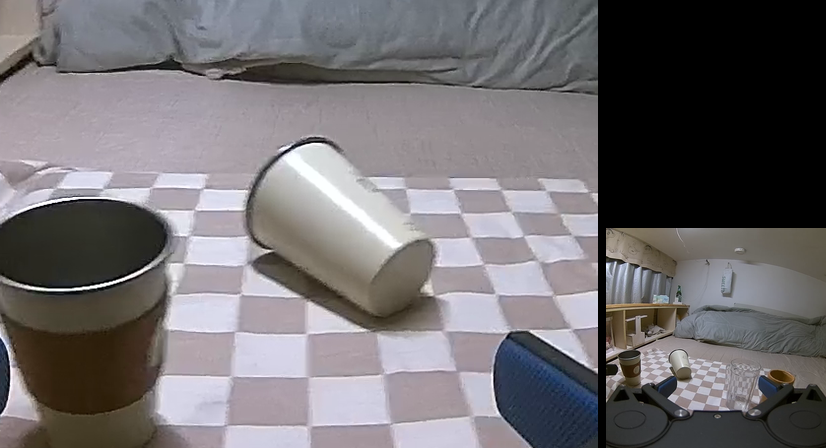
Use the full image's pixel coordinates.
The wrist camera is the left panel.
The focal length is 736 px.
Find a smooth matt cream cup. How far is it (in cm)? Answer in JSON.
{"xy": [342, 238], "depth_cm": 42.2}
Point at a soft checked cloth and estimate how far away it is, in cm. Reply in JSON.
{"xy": [312, 393], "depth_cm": 36.4}
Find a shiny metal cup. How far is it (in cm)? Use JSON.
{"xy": [82, 332], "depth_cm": 27.5}
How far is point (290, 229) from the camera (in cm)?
44.5
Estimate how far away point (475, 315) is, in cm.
42.3
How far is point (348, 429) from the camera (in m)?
0.337
